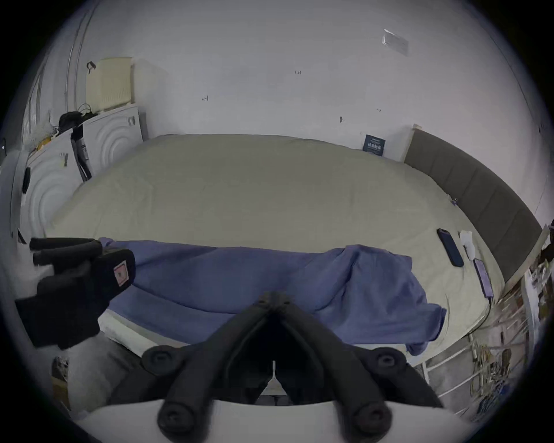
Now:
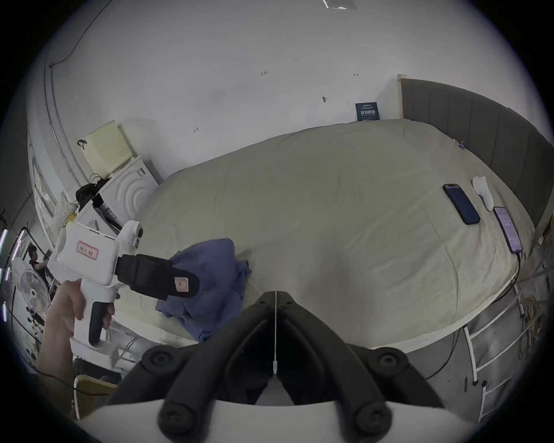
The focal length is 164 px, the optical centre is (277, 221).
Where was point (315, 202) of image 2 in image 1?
[328, 209]
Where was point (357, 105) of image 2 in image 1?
[367, 136]
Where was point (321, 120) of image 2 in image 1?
[329, 138]
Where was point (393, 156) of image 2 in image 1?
[396, 192]
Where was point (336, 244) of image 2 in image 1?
hidden
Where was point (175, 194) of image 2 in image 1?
[161, 154]
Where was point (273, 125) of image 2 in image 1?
[283, 124]
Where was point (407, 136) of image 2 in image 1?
[407, 179]
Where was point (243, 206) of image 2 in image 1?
[245, 188]
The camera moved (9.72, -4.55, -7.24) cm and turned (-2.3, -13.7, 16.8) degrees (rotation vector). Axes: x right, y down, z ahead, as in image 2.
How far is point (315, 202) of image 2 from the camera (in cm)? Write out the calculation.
Same point in image 1: (328, 209)
Lens distortion: small
With the camera's turn undone = (328, 209) rotated by (2.3, 13.7, -16.8) degrees = (368, 179)
Parallax in x = 368 - 315 = 53 px
Pixels from centre = 368 - 277 = 91 px
Depth = (focal length * move right - pixels from centre * move ahead) / parallax = (164 * 9.72 - 91 * (-7.24)) / 53 = (1594.08 - (-658.84)) / 53 = 2252.92 / 53 = 42.5 cm
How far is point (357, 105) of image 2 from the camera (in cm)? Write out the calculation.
Same point in image 1: (367, 136)
Lens distortion: too large to triangulate
Depth ≈ 87.4 cm
